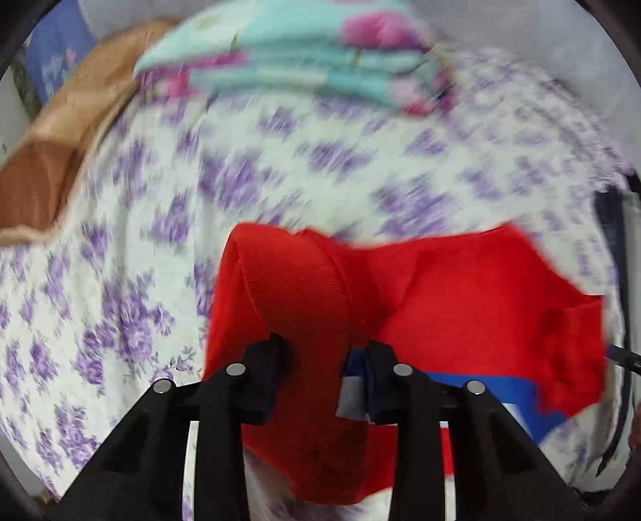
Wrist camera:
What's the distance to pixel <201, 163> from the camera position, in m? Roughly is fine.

Estimated at 0.19 metres.

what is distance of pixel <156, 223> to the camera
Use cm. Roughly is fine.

About 17 centimetres.

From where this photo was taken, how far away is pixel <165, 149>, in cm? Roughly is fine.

Estimated at 20 centimetres.

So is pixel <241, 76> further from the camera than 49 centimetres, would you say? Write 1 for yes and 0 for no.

0

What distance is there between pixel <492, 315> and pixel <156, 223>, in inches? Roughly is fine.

About 11 inches apart.

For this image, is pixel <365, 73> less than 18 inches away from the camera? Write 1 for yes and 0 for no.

1

